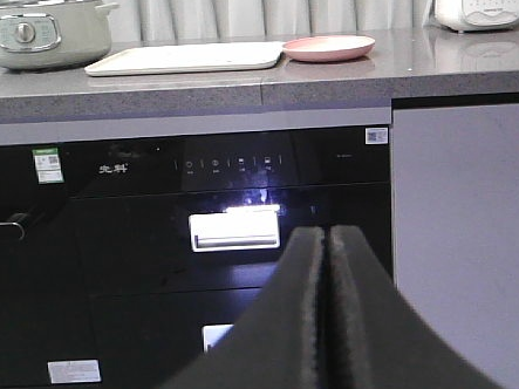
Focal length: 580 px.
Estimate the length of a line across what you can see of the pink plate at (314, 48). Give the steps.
True span ≈ 19.5 cm
Edges: (284, 48), (371, 48)
Span in the image = 371 − 284 = 87 px
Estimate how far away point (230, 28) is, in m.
1.62
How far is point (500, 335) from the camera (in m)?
1.16
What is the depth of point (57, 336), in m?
1.16
